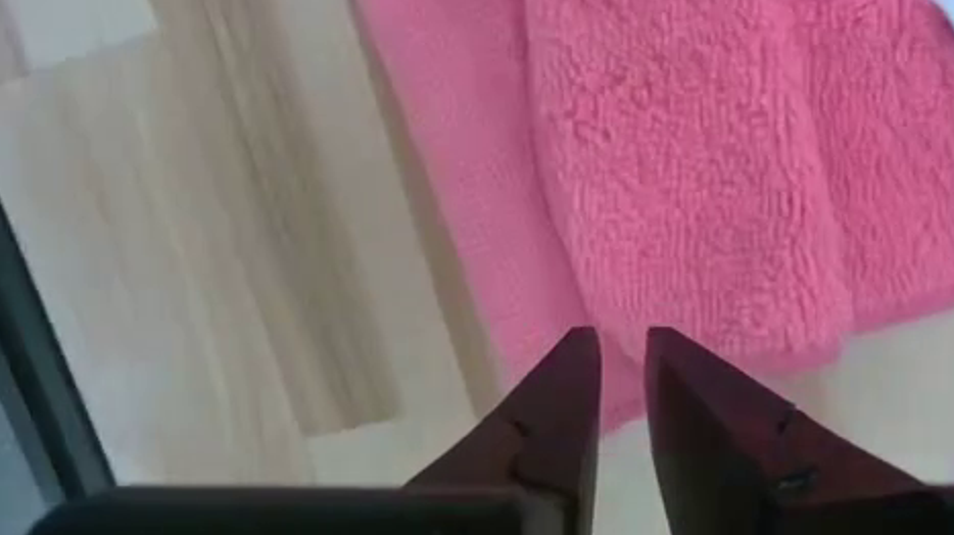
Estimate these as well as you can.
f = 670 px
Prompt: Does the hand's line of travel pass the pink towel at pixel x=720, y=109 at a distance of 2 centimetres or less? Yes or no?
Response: No

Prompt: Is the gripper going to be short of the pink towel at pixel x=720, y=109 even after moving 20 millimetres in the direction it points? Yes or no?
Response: Yes

